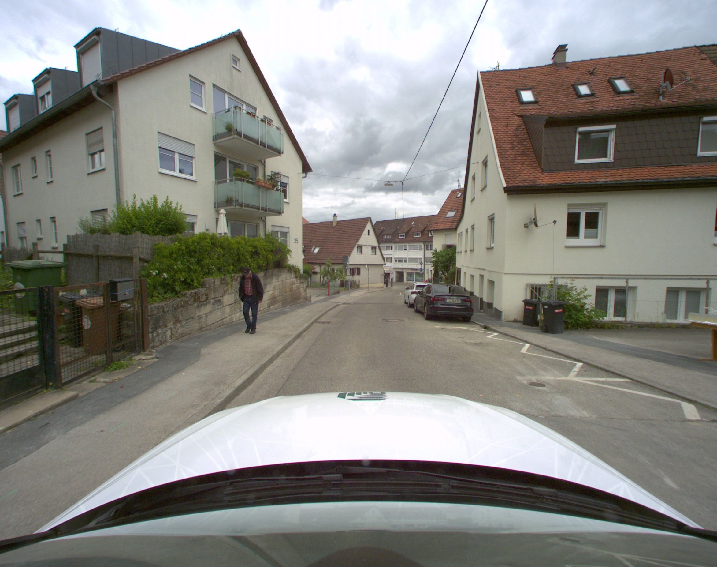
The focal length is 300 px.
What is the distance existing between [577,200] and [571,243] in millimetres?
1440

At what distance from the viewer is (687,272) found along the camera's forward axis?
983 centimetres

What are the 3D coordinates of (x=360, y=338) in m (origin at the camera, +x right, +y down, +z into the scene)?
(0.05, 1.42, 7.83)

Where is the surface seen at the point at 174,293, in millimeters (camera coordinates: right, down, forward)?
(-4127, 216, 6640)

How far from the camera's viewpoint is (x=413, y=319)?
1154 centimetres

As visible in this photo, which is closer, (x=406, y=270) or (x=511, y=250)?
(x=511, y=250)

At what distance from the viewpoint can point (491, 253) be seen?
12.9 meters

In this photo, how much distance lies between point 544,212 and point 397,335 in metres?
7.18

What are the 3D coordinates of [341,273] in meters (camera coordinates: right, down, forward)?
(-2.11, -1.19, 35.93)

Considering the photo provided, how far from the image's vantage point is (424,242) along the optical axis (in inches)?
2460

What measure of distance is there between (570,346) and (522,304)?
4334 mm

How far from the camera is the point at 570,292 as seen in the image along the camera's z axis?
1062 centimetres

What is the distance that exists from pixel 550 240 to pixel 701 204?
453 centimetres

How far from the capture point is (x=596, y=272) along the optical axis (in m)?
10.3

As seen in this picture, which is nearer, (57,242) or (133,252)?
(133,252)

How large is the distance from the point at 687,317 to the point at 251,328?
30.5 ft

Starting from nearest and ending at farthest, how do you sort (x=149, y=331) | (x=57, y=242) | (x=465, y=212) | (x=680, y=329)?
1. (x=149, y=331)
2. (x=680, y=329)
3. (x=57, y=242)
4. (x=465, y=212)

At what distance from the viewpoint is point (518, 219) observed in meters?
10.7

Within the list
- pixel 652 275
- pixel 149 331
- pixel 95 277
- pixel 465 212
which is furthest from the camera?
pixel 465 212

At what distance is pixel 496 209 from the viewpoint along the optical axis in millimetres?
12168

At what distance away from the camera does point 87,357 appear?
4.10 m

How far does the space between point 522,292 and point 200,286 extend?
10.6m

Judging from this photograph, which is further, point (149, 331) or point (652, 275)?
point (652, 275)
